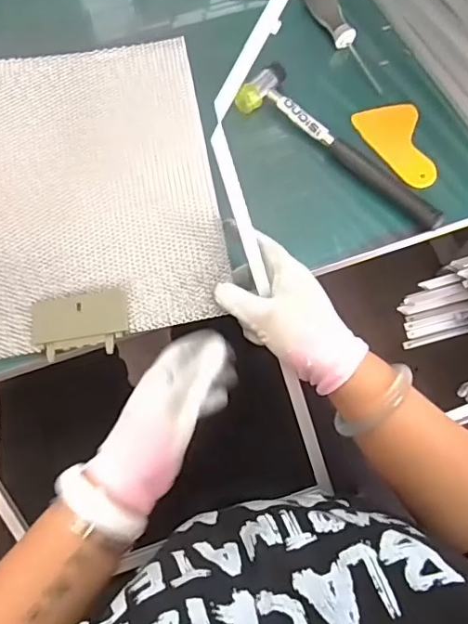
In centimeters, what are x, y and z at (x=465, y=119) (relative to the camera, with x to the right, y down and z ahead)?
(25.2, -21.0, 60.8)

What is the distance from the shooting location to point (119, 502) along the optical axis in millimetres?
368

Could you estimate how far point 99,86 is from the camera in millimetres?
589

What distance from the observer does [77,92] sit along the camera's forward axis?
23.09 inches

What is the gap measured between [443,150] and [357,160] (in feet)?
0.556

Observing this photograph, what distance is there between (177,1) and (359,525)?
0.672 meters

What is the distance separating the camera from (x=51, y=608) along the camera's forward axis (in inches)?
13.79

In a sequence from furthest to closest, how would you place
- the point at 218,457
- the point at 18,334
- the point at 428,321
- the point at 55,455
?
the point at 428,321
the point at 55,455
the point at 218,457
the point at 18,334

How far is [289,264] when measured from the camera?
45.9 centimetres

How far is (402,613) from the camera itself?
0.270 metres

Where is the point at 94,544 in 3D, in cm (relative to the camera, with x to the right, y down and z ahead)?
(-9.5, 15.8, 36.3)

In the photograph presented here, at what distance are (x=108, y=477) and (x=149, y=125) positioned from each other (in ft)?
1.218

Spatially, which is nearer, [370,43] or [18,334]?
[18,334]

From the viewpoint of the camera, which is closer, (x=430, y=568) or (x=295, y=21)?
(x=430, y=568)

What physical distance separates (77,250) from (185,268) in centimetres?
10.8

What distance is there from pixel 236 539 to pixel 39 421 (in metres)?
0.378

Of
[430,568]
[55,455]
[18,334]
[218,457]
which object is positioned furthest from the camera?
[55,455]

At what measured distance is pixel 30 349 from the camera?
0.467 m

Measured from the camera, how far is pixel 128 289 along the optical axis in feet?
1.594

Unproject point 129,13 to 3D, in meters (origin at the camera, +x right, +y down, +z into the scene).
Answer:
(-0.170, -0.484, 0.893)

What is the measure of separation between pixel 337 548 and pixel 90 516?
164 millimetres

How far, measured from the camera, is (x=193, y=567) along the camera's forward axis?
315 millimetres

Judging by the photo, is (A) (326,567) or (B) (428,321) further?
(B) (428,321)
